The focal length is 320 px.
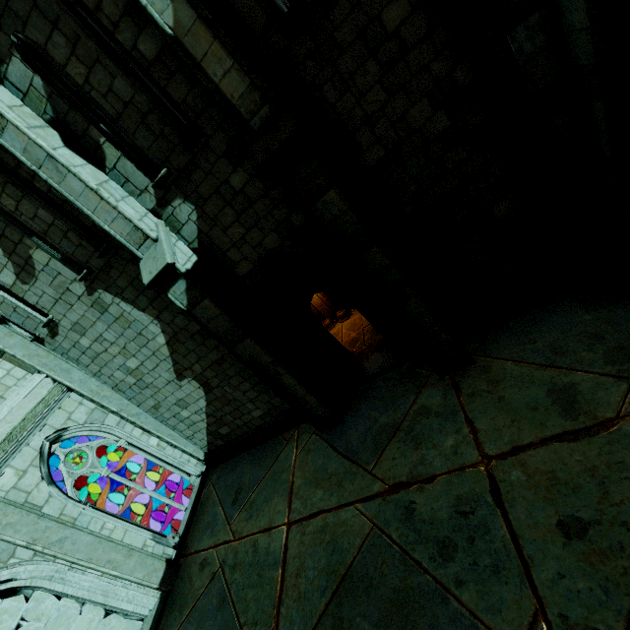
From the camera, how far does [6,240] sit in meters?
6.62

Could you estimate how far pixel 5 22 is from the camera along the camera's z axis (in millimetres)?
4547

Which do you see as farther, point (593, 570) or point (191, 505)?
point (191, 505)

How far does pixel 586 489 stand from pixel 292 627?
4963 mm

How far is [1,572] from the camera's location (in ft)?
20.1

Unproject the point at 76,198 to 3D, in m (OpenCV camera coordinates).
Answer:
(-4.19, -2.05, 5.52)

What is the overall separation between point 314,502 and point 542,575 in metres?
4.04

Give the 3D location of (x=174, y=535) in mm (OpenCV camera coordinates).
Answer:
(-3896, 6111, 8750)

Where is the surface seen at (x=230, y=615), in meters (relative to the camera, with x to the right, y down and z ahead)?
(-1.65, 5.88, 6.16)

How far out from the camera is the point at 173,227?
6203mm

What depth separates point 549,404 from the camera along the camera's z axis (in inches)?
189

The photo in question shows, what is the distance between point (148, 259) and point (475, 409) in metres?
6.61

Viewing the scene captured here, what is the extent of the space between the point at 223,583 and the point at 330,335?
5.85 metres

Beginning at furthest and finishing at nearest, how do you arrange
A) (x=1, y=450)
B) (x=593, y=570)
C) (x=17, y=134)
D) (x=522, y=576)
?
(x=1, y=450)
(x=17, y=134)
(x=522, y=576)
(x=593, y=570)

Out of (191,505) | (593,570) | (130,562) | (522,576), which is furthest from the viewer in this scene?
(191,505)

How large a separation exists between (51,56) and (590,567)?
9753mm

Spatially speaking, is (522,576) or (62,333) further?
(62,333)

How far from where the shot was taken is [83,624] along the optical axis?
6789 mm

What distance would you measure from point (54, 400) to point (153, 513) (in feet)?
13.5

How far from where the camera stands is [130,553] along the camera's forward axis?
24.6ft

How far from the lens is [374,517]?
18.0 feet

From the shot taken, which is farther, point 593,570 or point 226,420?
point 226,420

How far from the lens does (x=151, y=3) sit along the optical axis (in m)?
4.00
